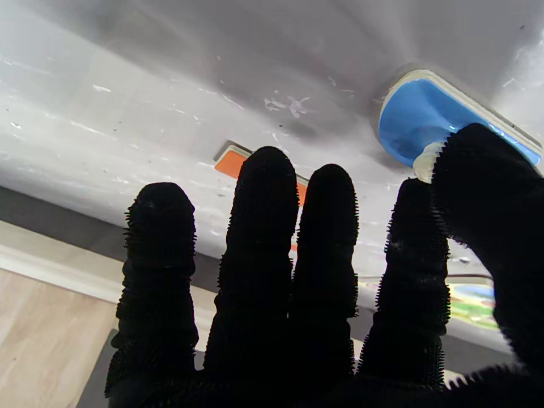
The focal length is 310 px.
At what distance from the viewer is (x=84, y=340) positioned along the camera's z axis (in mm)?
502

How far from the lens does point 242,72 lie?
97 mm

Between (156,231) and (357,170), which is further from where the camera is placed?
(357,170)

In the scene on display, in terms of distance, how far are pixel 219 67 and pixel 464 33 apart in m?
0.068

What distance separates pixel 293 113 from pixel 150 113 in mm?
69

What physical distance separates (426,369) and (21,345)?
0.579 m

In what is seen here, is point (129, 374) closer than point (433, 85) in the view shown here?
No

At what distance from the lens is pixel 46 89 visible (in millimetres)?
151

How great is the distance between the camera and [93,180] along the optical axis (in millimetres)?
292

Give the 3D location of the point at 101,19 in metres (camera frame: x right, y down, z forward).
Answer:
(-0.050, -0.054, 0.096)

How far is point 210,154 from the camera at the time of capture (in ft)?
0.523

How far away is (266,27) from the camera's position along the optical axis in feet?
0.259

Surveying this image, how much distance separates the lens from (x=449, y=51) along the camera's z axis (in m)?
0.068

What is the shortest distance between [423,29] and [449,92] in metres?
0.017

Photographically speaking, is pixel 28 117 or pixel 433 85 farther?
pixel 28 117

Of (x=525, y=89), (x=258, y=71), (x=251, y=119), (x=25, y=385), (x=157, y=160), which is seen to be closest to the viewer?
(x=525, y=89)

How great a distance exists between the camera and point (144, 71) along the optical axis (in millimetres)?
113

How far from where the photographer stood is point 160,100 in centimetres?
12.8

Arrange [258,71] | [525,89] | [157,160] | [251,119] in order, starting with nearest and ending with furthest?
[525,89]
[258,71]
[251,119]
[157,160]

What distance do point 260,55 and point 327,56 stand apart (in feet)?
0.063

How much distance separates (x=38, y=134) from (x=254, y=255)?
0.649 ft

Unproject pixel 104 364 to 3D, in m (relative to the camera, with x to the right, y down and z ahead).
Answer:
(-0.259, 0.250, 0.506)

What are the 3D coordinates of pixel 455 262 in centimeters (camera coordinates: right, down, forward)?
(12.4, 3.9, 19.8)
